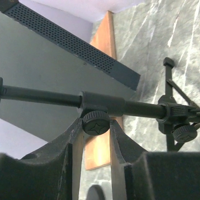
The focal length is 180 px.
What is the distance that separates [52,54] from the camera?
0.303m

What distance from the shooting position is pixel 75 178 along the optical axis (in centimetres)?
10.0

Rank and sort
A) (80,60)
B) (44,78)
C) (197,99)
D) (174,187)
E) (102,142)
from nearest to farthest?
(174,187), (197,99), (80,60), (44,78), (102,142)

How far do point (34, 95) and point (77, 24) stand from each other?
68.8 centimetres

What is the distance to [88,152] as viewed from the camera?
0.540 meters

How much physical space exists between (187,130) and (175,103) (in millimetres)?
29

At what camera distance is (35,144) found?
836 mm

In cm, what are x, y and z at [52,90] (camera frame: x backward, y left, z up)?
(-38.7, 10.1, 2.0)

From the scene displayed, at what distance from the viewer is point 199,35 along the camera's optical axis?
238mm

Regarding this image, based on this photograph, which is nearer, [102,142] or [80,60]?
[80,60]

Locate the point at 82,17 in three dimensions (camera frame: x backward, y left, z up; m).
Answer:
(-0.731, 0.072, 0.334)

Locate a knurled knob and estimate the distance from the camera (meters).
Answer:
[95,122], 0.137 meters

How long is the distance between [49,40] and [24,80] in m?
0.149

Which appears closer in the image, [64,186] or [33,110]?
[64,186]

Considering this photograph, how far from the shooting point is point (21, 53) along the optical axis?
1.071 ft

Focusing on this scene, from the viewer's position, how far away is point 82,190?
576 millimetres

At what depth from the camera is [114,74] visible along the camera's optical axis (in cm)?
30.4

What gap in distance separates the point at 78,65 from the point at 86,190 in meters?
0.411
